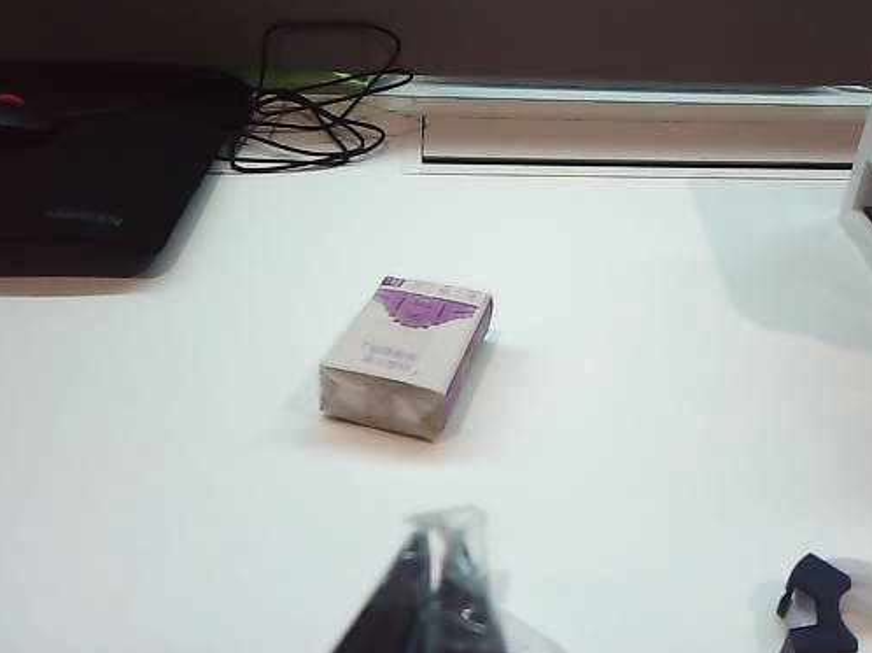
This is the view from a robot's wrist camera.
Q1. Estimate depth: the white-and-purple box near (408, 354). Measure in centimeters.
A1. 33.4

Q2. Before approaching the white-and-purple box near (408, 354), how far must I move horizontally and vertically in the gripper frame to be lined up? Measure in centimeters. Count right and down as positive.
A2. (-3.8, 12.1)

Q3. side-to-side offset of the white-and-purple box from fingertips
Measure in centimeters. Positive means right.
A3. -3.8

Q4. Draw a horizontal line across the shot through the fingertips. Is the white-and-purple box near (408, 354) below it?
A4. no

